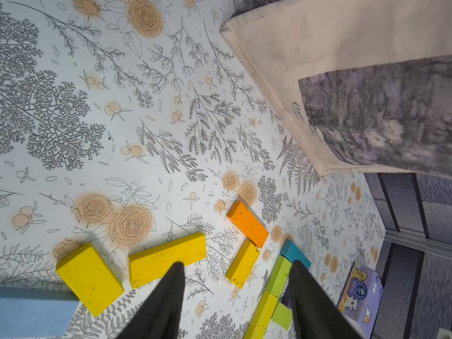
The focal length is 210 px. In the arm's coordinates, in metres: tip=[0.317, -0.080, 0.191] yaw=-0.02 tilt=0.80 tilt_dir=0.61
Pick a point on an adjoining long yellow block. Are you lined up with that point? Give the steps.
Adjoining long yellow block: at (149, 262)
Where the gripper would land, going straight down: (131, 198)
Gap right in the image: about 0.014 m
Gap up in the image: about -0.068 m
Image right, in the arm's axes = (cos(yaw), sin(yaw)) = (cos(-0.02), sin(-0.02)) = (1.000, -0.020)
Image up, in the arm's axes = (-sin(yaw), cos(yaw)) = (0.020, 1.000)
Move = gap right * image right + gap up * image up = 0.014 * (1.000, -0.020) + (-0.068) * (0.020, 1.000) = (0.013, -0.068) m
Target = tip + move = (0.317, -0.080) + (0.013, -0.068) = (0.330, -0.148) m
Length of the move = sqrt(0.013^2 + (-0.068)^2) = 0.069 m
Lined up (within 0.02 m)? 0.069 >= 0.02, so no
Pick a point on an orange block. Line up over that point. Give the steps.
Orange block: at (240, 215)
Where the gripper would land, going straight down: (131, 198)
Gap right in the image: about 0.146 m
Gap up in the image: about -0.043 m
Image right, in the arm's axes = (cos(yaw), sin(yaw)) = (cos(-0.02), sin(-0.02)) = (1.000, -0.020)
Image up, in the arm's axes = (-sin(yaw), cos(yaw)) = (0.020, 1.000)
Move = gap right * image right + gap up * image up = 0.146 * (1.000, -0.020) + (-0.043) * (0.020, 1.000) = (0.145, -0.046) m
Target = tip + move = (0.317, -0.080) + (0.145, -0.046) = (0.462, -0.126) m
Length of the move = sqrt(0.145^2 + (-0.046)^2) = 0.152 m
Lined up before the move (within 0.02 m)? 0.152 >= 0.02, so no
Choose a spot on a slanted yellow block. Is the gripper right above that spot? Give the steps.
Slanted yellow block: at (84, 271)
Where the gripper would land, going straight down: (131, 198)
Gap right in the image: about -0.045 m
Gap up in the image: about -0.057 m
Image right, in the arm's axes = (cos(yaw), sin(yaw)) = (cos(-0.02), sin(-0.02)) = (1.000, -0.020)
Image up, in the arm's axes = (-sin(yaw), cos(yaw)) = (0.020, 1.000)
Move = gap right * image right + gap up * image up = -0.045 * (1.000, -0.020) + (-0.057) * (0.020, 1.000) = (-0.046, -0.056) m
Target = tip + move = (0.317, -0.080) + (-0.046, -0.056) = (0.271, -0.136) m
Length of the move = sqrt((-0.046)^2 + (-0.056)^2) = 0.072 m
Lined up (within 0.02 m)? 0.072 >= 0.02, so no
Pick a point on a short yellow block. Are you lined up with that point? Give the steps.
Short yellow block: at (266, 306)
Where the gripper would land, going straight down: (131, 198)
Gap right in the image: about 0.204 m
Gap up in the image: about -0.200 m
Image right, in the arm's axes = (cos(yaw), sin(yaw)) = (cos(-0.02), sin(-0.02)) = (1.000, -0.020)
Image up, in the arm's axes = (-sin(yaw), cos(yaw)) = (0.020, 1.000)
Move = gap right * image right + gap up * image up = 0.204 * (1.000, -0.020) + (-0.200) * (0.020, 1.000) = (0.200, -0.204) m
Target = tip + move = (0.317, -0.080) + (0.200, -0.204) = (0.517, -0.284) m
Length of the move = sqrt(0.200^2 + (-0.204)^2) = 0.286 m
Lined up (within 0.02 m)? 0.286 >= 0.02, so no
